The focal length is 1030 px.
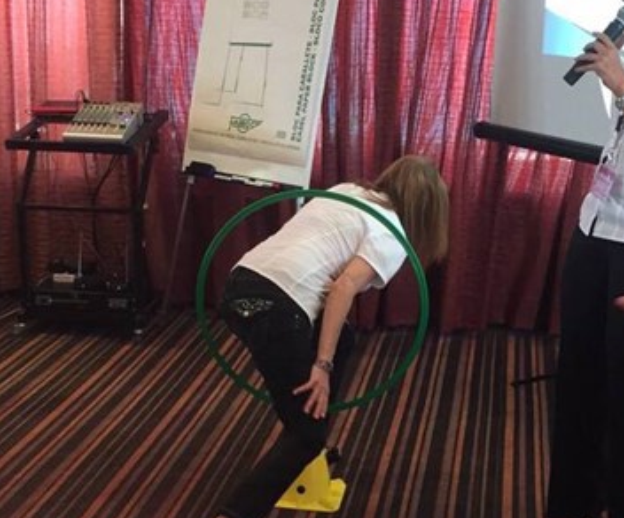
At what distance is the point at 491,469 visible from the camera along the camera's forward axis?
309 cm

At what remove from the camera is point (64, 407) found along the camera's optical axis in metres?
3.46

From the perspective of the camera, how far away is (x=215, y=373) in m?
3.79

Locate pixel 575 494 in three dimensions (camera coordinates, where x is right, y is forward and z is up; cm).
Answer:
(68, 264, -61)

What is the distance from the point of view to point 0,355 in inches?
154

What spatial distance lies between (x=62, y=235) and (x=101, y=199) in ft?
0.81

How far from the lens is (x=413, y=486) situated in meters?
2.96

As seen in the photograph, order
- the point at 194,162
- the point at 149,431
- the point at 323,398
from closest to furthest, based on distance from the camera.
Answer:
the point at 323,398 → the point at 149,431 → the point at 194,162

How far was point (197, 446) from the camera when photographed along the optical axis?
3.19 meters

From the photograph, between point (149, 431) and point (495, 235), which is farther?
point (495, 235)

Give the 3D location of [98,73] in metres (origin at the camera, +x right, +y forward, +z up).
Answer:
(-0.89, 4.29, 0.77)

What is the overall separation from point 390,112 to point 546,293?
38.6 inches

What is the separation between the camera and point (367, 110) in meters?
4.08

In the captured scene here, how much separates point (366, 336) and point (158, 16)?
154 cm

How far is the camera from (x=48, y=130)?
434 cm

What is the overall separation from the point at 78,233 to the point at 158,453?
64.2 inches

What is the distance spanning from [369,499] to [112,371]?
4.28 feet

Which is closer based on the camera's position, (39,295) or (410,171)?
(410,171)

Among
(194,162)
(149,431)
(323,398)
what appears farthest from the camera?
(194,162)

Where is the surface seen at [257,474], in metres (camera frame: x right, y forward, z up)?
(-0.13, 2.43, -0.51)

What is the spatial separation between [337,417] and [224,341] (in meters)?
0.87

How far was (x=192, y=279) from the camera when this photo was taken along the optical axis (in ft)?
14.6

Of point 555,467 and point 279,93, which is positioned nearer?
point 555,467
